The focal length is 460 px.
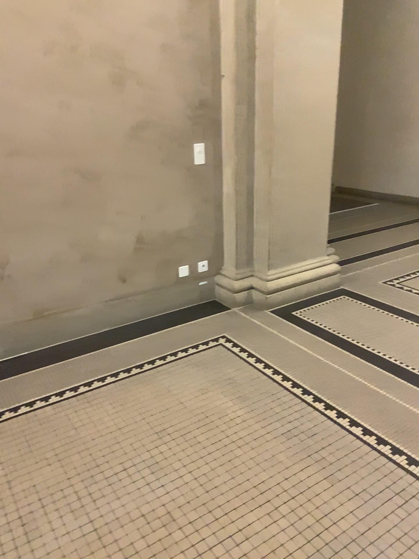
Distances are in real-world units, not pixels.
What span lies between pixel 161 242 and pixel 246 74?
4.32ft

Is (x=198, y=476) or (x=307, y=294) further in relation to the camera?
(x=307, y=294)

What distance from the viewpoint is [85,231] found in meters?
3.06

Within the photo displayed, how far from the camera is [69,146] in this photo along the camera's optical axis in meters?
2.85

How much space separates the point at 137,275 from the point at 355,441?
1886 mm

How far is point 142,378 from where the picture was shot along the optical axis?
2697 millimetres

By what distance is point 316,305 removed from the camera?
3.58m

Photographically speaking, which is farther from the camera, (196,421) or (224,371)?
(224,371)

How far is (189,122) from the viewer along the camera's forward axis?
3.27 meters

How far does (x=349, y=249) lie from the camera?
487cm

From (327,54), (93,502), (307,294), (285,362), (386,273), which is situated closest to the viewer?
(93,502)

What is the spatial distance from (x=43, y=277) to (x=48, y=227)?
33cm

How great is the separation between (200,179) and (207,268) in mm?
714

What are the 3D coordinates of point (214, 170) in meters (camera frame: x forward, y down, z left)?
(3.50, -0.78, -0.04)

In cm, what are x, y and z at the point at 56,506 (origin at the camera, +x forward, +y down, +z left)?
(183, 92, 60)

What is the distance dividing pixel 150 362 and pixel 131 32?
6.69 ft

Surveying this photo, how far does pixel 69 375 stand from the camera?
107 inches

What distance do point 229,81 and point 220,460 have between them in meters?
2.49

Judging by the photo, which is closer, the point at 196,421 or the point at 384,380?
the point at 196,421

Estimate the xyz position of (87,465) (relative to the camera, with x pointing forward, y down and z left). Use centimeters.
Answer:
(204, 84, 53)

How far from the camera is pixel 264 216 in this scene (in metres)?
3.43

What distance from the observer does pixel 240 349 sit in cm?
299

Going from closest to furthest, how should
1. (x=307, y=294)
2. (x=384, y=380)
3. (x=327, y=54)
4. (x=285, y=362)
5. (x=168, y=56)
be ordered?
(x=384, y=380)
(x=285, y=362)
(x=168, y=56)
(x=327, y=54)
(x=307, y=294)
